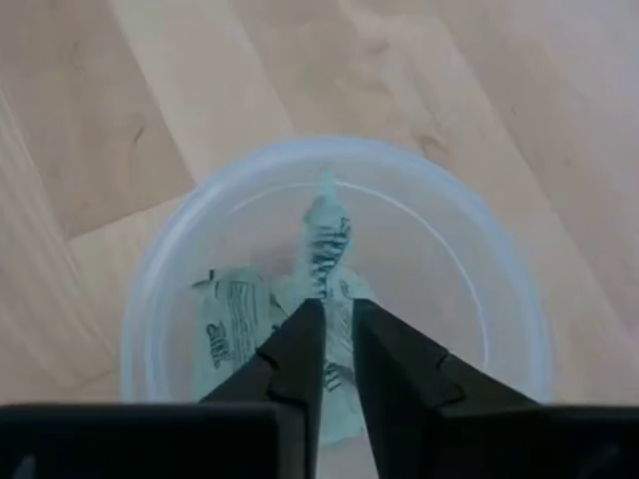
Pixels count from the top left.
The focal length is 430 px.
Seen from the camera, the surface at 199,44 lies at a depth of 6.9 inches.
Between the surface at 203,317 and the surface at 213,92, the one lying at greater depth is the surface at 213,92.
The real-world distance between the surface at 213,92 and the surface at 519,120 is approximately 5.6 inches.
